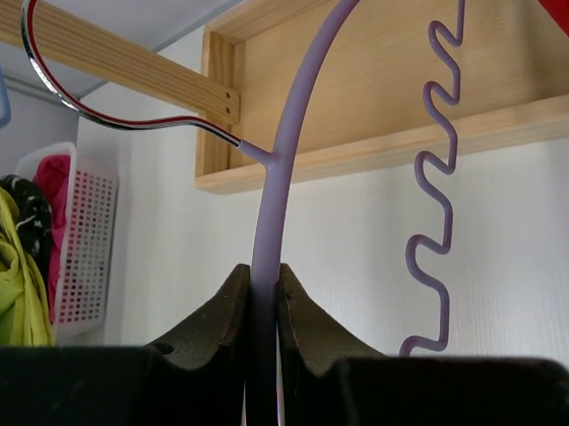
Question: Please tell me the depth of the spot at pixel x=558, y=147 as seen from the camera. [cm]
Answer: Roughly 32.2 cm.

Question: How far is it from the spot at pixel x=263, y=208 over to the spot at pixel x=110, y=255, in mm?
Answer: roughly 660 mm

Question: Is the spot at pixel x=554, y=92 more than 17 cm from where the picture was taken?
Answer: Yes.

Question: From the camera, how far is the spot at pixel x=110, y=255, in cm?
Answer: I'd say 70.6 cm.

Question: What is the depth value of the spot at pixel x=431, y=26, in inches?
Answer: 14.7 in or so.

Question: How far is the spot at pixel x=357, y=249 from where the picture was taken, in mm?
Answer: The depth is 417 mm.

